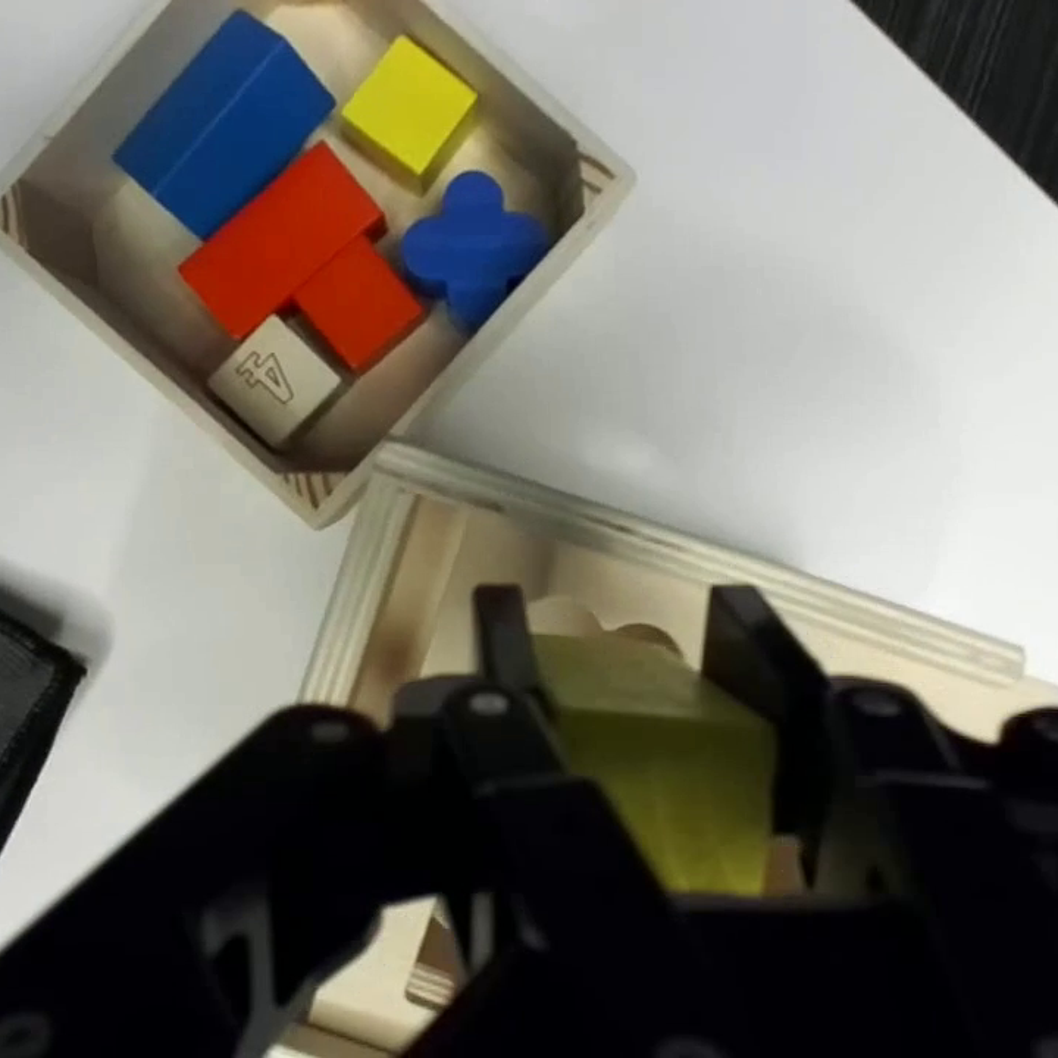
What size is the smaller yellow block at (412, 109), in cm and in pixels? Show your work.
True size ~ 3.3 cm
Opposite edges: (378, 155), (444, 67)
Size in pixels = sqrt((444 - 378)**2 + (155 - 67)**2) = 110 px
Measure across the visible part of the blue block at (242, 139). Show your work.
True size ~ 4.1 cm
Opposite edges: (173, 81), (280, 171)
Size in pixels = sqrt((280 - 173)**2 + (171 - 81)**2) = 140 px
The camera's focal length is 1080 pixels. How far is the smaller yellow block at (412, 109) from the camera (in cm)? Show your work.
Distance from the camera = focal length * true size / size in pixels = 1080 * 3.3 / 110 = 32.4 cm
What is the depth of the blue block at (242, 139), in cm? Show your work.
Distance from the camera = focal length * true size / size in pixels = 1080 * 4.1 / 140 = 31.6 cm
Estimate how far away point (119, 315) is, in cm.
33.8
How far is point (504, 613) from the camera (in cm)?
15.3
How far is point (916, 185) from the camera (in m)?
0.356
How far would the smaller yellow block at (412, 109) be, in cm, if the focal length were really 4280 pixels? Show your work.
Distance from the camera = focal length * true size / size in pixels = 4280 * 3.3 / 110 = 128.4 cm
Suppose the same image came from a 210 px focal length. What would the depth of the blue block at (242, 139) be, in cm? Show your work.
Distance from the camera = focal length * true size / size in pixels = 210 * 4.1 / 140 = 6.1 cm
